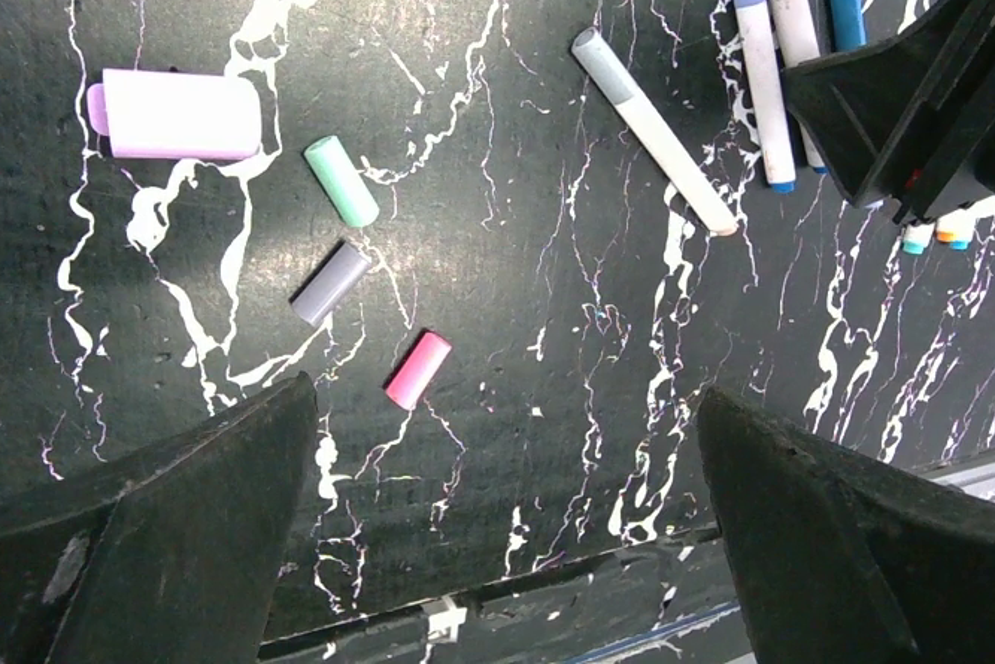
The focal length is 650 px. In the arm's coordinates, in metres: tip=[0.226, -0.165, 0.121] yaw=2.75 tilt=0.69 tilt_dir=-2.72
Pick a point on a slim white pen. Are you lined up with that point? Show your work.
Slim white pen: at (591, 48)
Where the gripper would land if it went straight down: (365, 265)
Error right in the image ≈ 0.091 m
Error up in the image ≈ 0.073 m
Image right, in the arm's axes = (cos(yaw), sin(yaw)) = (cos(2.75), sin(2.75)) = (-0.924, 0.382)
Image up, in the arm's axes = (-sin(yaw), cos(yaw)) = (-0.382, -0.924)
Move = error right × image right + error up × image up = 0.091 × (-0.924, 0.382) + 0.073 × (-0.382, -0.924) = (-0.112, -0.033) m
Target = tip + move = (0.226, -0.165) + (-0.112, -0.033) = (0.114, -0.198) m
Length of the move = √((-0.112)² + (-0.033)²) = 0.117 m
Lined up (within 0.02 m)? 0.117 ≥ 0.02, so no
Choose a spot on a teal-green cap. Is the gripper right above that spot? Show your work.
Teal-green cap: at (327, 160)
Where the gripper would land if it went straight down: (365, 265)
Error right in the image ≈ -0.010 m
Error up in the image ≈ 0.040 m
Image right, in the arm's axes = (cos(yaw), sin(yaw)) = (cos(2.75), sin(2.75)) = (-0.924, 0.382)
Image up, in the arm's axes = (-sin(yaw), cos(yaw)) = (-0.382, -0.924)
Move = error right × image right + error up × image up = -0.010 × (-0.924, 0.382) + 0.040 × (-0.382, -0.924) = (-0.006, -0.041) m
Target = tip + move = (0.226, -0.165) + (-0.006, -0.041) = (0.220, -0.206) m
Length of the move = √((-0.006)² + (-0.041)²) = 0.041 m
Lined up (within 0.02 m)? 0.041 ≥ 0.02, so no
